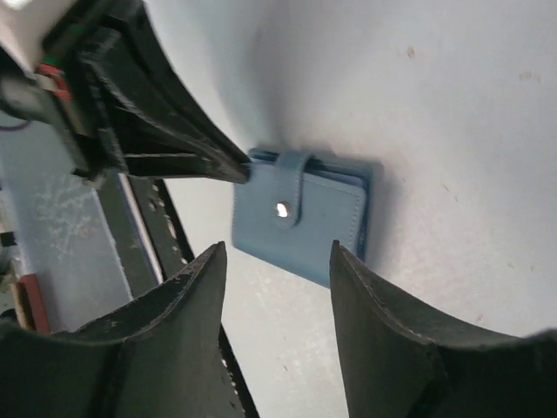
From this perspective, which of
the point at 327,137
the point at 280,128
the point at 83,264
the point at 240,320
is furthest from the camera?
the point at 83,264

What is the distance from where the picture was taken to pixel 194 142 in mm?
226

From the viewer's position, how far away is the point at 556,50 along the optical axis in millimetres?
159

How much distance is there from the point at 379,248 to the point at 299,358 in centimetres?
11.3

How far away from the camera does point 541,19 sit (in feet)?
0.528

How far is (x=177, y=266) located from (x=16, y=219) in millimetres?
526

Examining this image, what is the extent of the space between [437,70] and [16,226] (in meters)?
0.783

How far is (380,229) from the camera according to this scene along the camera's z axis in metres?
0.223

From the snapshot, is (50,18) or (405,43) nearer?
(50,18)

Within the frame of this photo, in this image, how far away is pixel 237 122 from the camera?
0.292m

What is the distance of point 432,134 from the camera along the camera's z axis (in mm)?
197

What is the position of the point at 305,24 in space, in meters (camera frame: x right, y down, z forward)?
(0.018, -0.118, 0.240)

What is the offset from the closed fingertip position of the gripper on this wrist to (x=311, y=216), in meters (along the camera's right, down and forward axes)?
(0.021, -0.012, 0.084)

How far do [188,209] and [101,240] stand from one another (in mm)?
187

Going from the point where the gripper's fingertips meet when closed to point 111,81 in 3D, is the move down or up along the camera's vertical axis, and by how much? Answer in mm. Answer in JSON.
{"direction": "up", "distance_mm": 78}

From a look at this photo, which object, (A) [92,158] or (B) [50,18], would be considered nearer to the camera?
(B) [50,18]

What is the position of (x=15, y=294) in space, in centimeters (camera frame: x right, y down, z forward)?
(-43.5, 14.2, 61.7)

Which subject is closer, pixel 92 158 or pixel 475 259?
pixel 475 259

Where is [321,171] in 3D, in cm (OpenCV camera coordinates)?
(2.6, -2.3, 23.1)

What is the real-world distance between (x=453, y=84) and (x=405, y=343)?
6.53 inches

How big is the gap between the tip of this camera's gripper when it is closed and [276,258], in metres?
0.111

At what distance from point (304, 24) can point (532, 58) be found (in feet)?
0.438

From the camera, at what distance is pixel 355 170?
22.4cm

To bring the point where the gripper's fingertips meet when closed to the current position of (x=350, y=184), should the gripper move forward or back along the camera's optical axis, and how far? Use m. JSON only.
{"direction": "forward", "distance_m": 0.068}

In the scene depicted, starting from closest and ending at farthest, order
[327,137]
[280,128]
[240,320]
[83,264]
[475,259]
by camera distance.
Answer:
[475,259], [327,137], [280,128], [240,320], [83,264]

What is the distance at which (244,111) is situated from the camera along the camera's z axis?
0.935 ft

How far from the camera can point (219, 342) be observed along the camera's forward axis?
343 millimetres
